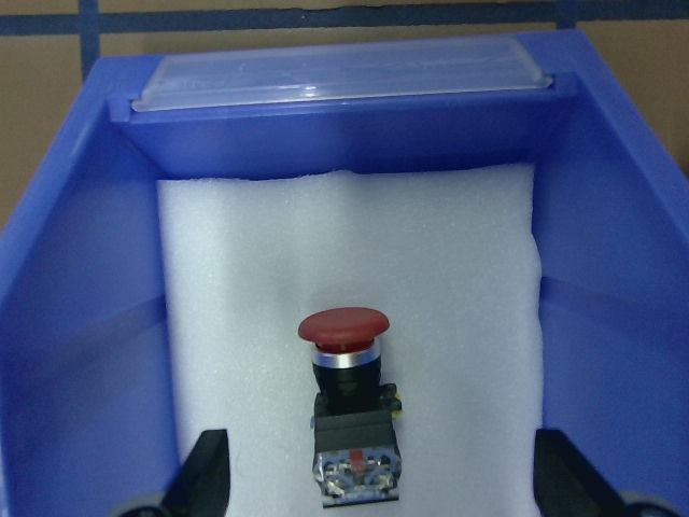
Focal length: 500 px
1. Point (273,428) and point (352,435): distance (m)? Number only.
0.048
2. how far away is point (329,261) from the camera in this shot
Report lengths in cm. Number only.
22.4
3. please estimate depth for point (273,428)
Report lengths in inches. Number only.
9.1
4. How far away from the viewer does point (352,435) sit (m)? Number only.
0.199
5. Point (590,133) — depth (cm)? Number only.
18.0
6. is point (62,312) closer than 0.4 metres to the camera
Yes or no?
Yes
